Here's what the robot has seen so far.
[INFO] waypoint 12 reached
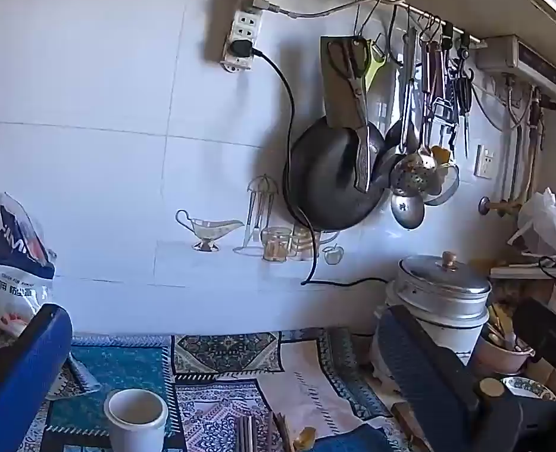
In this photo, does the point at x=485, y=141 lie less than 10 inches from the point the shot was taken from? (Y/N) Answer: N
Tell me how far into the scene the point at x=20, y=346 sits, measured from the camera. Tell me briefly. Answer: Maybe 3.1 inches.
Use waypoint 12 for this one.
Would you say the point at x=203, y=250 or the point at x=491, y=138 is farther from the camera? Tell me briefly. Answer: The point at x=491, y=138, I'd say.
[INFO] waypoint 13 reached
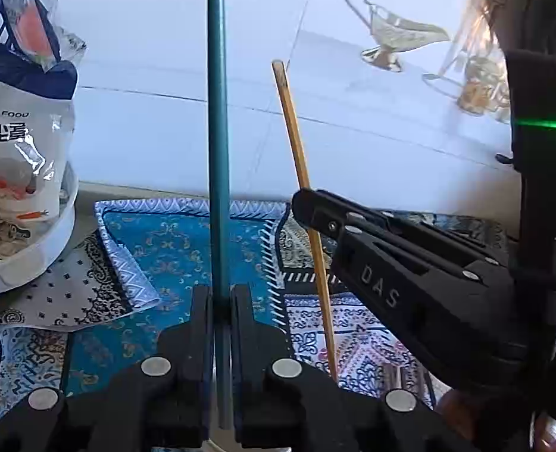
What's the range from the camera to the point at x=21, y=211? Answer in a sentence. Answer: The point at x=21, y=211 sits about 10.0 inches away.
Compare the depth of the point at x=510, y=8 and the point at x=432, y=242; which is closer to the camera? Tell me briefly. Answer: Closer: the point at x=432, y=242
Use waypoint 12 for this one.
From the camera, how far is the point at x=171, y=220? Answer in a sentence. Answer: Its depth is about 26.4 inches.
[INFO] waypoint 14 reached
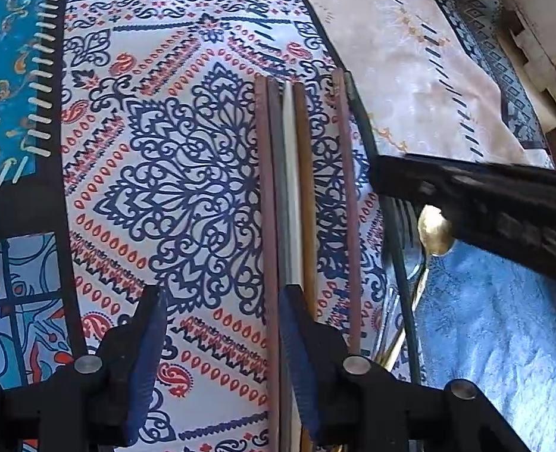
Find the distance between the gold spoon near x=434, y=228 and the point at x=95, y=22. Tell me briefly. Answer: Close to 9.3 inches.
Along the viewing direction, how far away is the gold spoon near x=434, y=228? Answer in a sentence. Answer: I'd estimate 7.9 inches.
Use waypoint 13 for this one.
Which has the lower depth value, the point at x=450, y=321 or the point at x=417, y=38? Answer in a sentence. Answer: It looks like the point at x=450, y=321 is nearer.
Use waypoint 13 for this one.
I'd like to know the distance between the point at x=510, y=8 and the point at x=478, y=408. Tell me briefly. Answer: Roughly 16.4 inches.
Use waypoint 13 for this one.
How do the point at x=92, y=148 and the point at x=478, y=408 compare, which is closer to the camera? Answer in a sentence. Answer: The point at x=478, y=408 is the nearer one.
